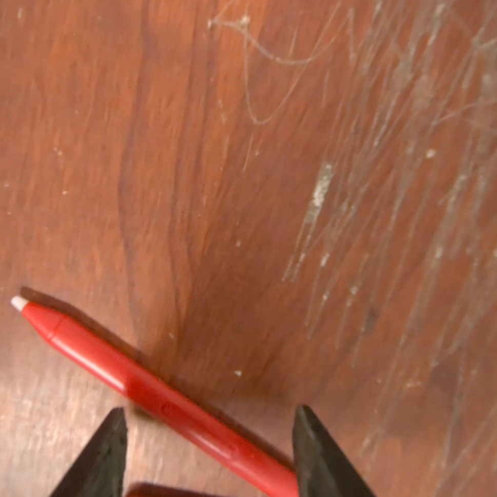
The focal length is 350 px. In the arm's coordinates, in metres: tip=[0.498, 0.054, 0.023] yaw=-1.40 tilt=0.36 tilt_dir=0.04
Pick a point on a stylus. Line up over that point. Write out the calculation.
Stylus: at (141, 384)
Where the gripper would land: (217, 420)
Gap right in the picture: about -0.021 m
Gap up in the picture: about 0.011 m
Picture right, in the arm's axes = (cos(yaw), sin(yaw)) = (cos(-1.40), sin(-1.40)) = (0.170, -0.985)
Picture up, in the arm's axes = (-sin(yaw), cos(yaw)) = (0.985, 0.170)
Move = gap right * picture right + gap up * picture up = -0.021 * (0.170, -0.985) + 0.011 * (0.985, 0.170) = (0.007, 0.023) m
Goal = tip + move = (0.498, 0.054) + (0.007, 0.023) = (0.505, 0.077) m
Distance to move = sqrt(0.007^2 + 0.023^2) = 0.024 m
Lined up before moving (within 0.02 m)? 0.024 >= 0.02, so no
